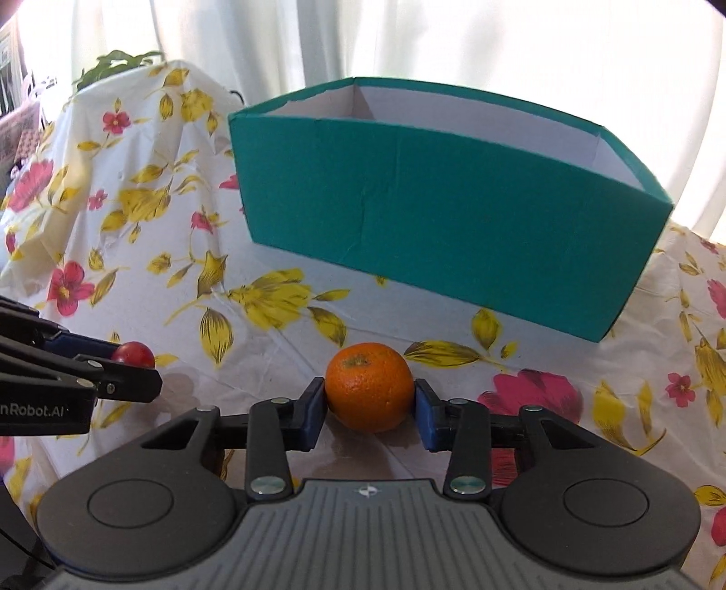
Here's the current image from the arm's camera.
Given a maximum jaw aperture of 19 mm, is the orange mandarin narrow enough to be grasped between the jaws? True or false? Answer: false
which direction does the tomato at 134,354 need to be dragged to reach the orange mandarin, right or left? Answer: right
